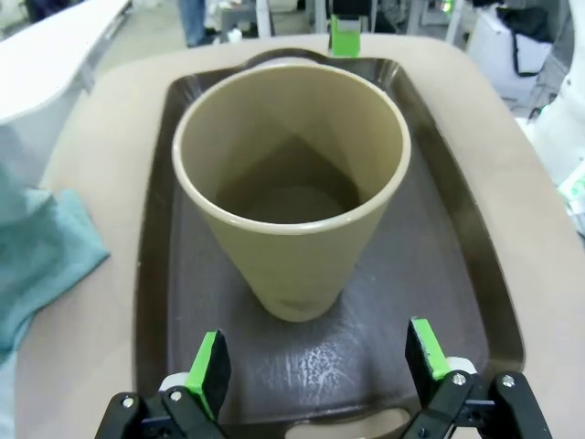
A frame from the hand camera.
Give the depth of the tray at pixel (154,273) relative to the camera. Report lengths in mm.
about 245 mm

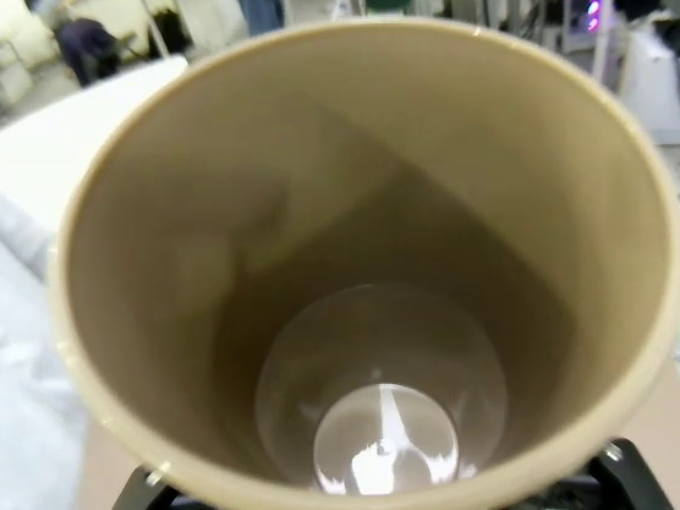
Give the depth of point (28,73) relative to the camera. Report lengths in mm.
about 4047 mm

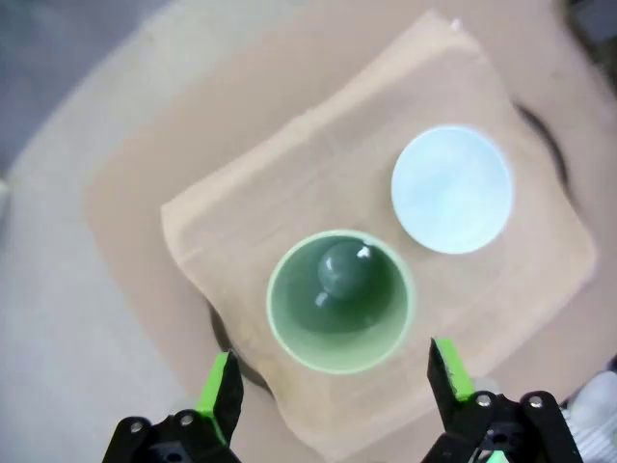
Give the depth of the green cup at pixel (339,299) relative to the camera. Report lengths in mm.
about 351 mm

